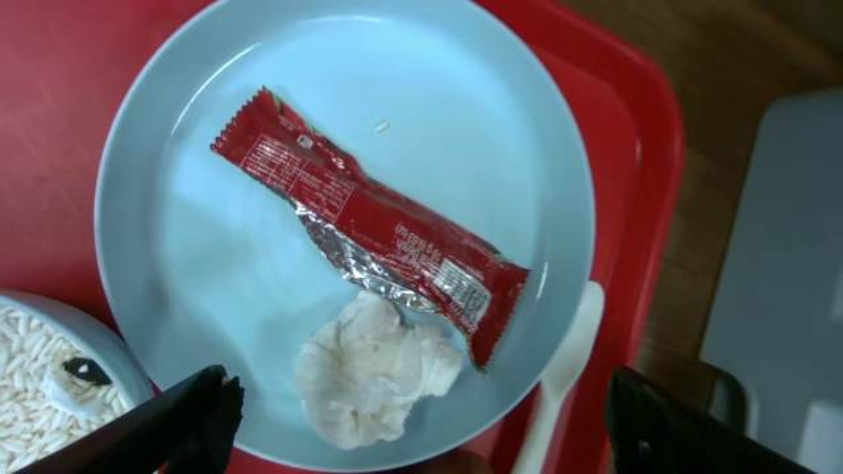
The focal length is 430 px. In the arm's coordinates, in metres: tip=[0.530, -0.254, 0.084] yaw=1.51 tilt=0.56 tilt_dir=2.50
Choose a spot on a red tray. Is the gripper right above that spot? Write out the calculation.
Red tray: at (77, 45)
Where the gripper would land: (355, 322)
Offset right in the image: about -0.096 m
Offset up in the image: about 0.098 m
Image right, in the arm's axes = (cos(yaw), sin(yaw)) = (cos(1.51), sin(1.51)) = (0.061, 0.998)
Image up, in the arm's axes = (-sin(yaw), cos(yaw)) = (-0.998, 0.061)
Move = offset right * image right + offset up * image up = -0.096 * (0.061, 0.998) + 0.098 * (-0.998, 0.061) = (-0.104, -0.090) m
New position = tip + move = (0.530, -0.254) + (-0.104, -0.090) = (0.426, -0.344) m
Length of the move = sqrt((-0.104)^2 + (-0.090)^2) = 0.138 m
Lined up (within 0.02 m)? 0.138 >= 0.02, so no
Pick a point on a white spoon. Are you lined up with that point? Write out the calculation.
White spoon: at (567, 366)
Where the gripper would land: (355, 322)
Offset right in the image: about 0.099 m
Offset up in the image: about -0.025 m
Image right, in the arm's axes = (cos(yaw), sin(yaw)) = (cos(1.51), sin(1.51)) = (0.061, 0.998)
Image up, in the arm's axes = (-sin(yaw), cos(yaw)) = (-0.998, 0.061)
Move = offset right * image right + offset up * image up = 0.099 * (0.061, 0.998) + (-0.025) * (-0.998, 0.061) = (0.031, 0.097) m
New position = tip + move = (0.530, -0.254) + (0.031, 0.097) = (0.561, -0.157) m
Length of the move = sqrt(0.031^2 + 0.097^2) = 0.102 m
Lined up (within 0.02 m)? 0.102 >= 0.02, so no
